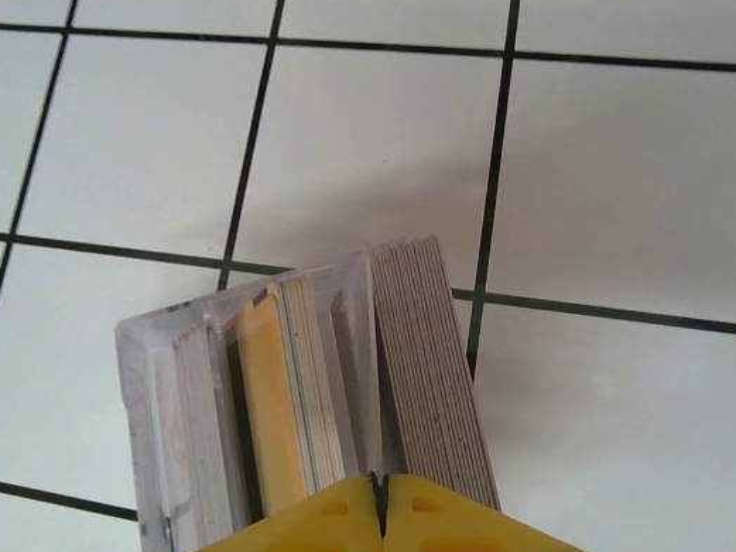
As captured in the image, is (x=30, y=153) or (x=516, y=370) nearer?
(x=516, y=370)

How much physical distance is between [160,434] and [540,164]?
16.5 centimetres

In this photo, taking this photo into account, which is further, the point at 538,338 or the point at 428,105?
the point at 428,105

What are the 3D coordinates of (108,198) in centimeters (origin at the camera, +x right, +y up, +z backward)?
(-11.0, 3.3, -23.8)

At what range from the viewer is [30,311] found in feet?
0.76

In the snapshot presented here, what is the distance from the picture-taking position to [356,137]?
0.23 meters

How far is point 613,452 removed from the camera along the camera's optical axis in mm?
188

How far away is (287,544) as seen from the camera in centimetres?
6.8

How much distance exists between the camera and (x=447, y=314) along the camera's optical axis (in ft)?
0.36

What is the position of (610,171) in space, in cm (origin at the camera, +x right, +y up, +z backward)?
(9.1, 3.9, -21.0)

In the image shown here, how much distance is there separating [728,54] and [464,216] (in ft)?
0.39

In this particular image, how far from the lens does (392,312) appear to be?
4.45 inches

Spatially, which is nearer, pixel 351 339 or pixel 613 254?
pixel 351 339

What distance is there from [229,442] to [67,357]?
4.32 inches

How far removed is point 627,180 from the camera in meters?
0.21

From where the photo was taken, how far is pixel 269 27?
0.25 metres

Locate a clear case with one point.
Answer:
[188, 411]

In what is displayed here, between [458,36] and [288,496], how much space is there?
0.19m
